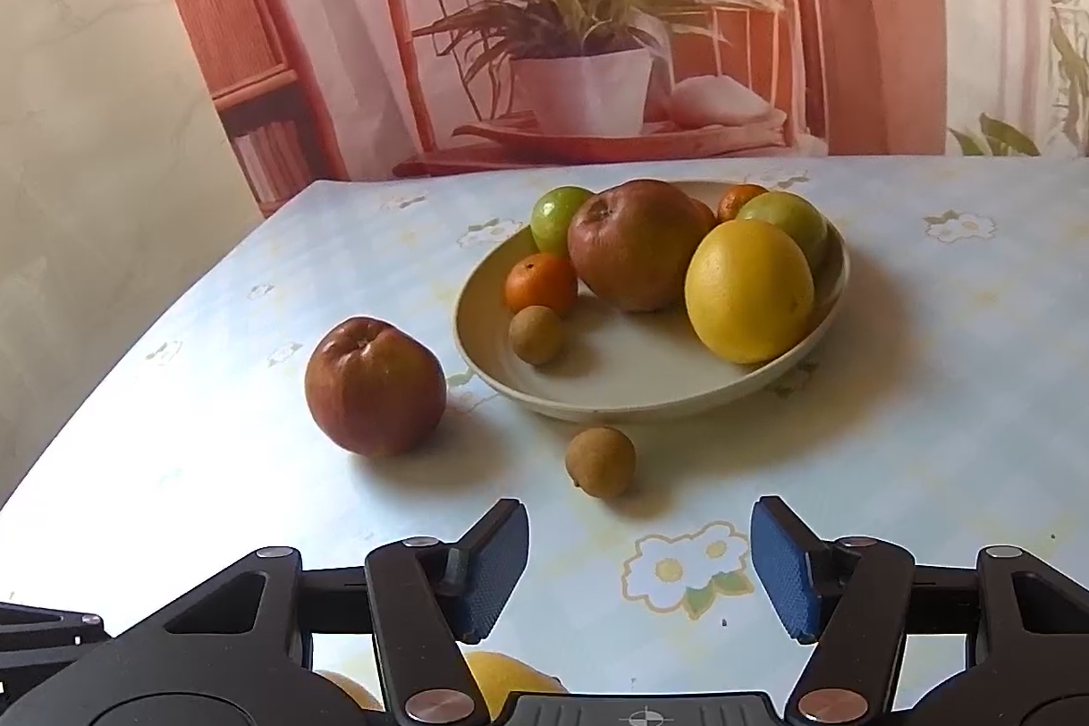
- What's bigger in reality, the red apple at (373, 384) or the small brown fruit at (602, 453)?
- the red apple
- Compared with the red apple, which side is the small brown fruit at (602, 453) on in the image, left or right?
- right
- hey, in this photo is the plate at (626, 368) on the left or right side of the red apple?
- right
- So in this shot, is the lemon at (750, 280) right or left of the red apple?
- right
- To get the small brown fruit at (602, 453) to the lemon, which way does it have to go in the frame: down or up?
- up
